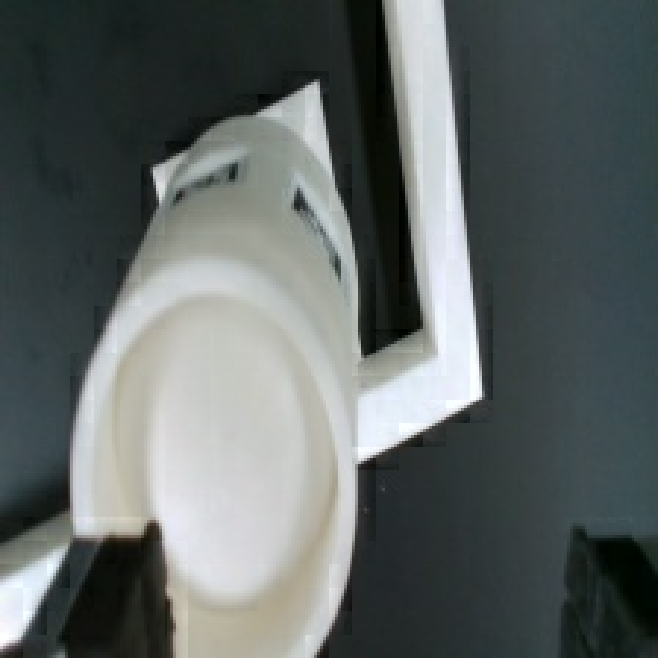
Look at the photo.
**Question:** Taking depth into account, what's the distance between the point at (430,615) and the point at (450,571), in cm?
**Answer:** 2.1 cm

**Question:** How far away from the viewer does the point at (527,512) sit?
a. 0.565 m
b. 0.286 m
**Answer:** b

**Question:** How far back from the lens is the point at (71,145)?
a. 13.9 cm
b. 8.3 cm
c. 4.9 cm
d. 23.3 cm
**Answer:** d

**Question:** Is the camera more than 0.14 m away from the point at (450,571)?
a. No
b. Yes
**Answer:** b

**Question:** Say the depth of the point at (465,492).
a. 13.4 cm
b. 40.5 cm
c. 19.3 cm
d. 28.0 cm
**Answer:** d

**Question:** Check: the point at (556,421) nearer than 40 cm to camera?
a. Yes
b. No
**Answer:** a

